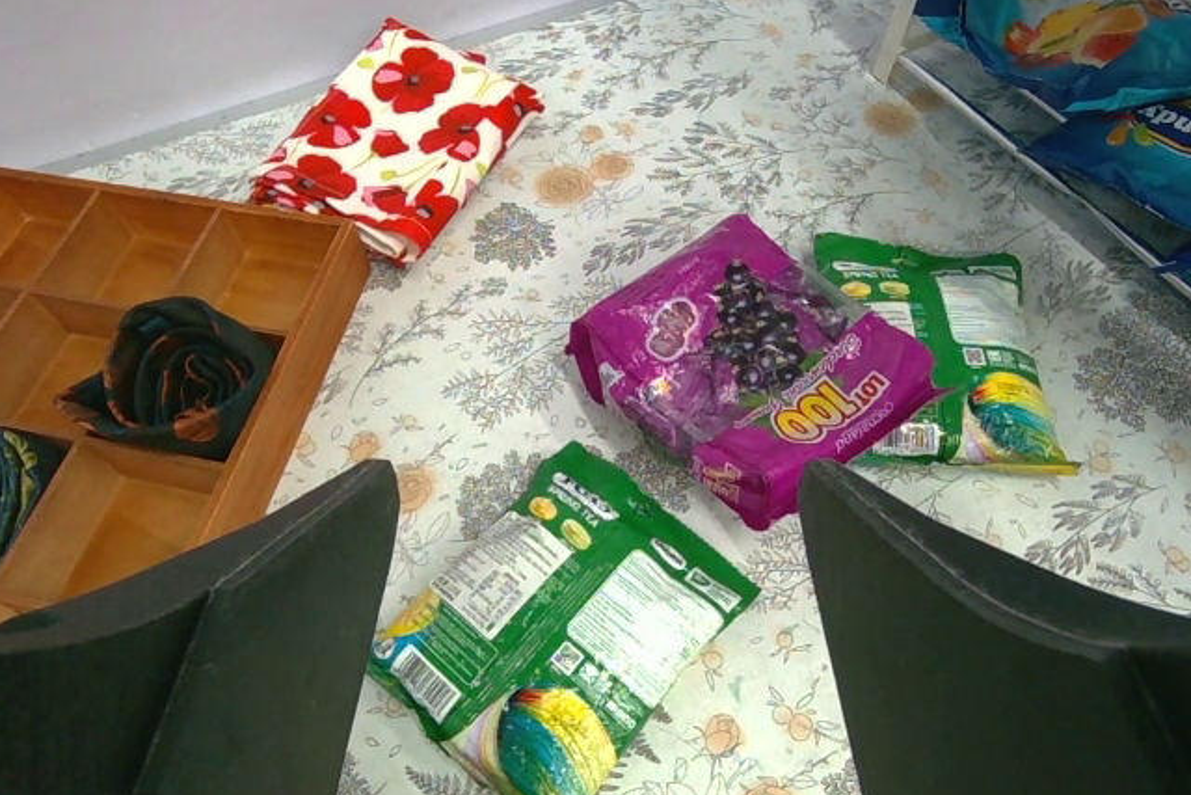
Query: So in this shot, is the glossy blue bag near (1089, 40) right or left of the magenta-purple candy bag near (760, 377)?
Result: right
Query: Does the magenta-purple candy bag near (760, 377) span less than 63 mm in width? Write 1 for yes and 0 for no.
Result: 0
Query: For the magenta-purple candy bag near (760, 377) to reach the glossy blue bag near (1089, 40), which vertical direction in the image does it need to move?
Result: up
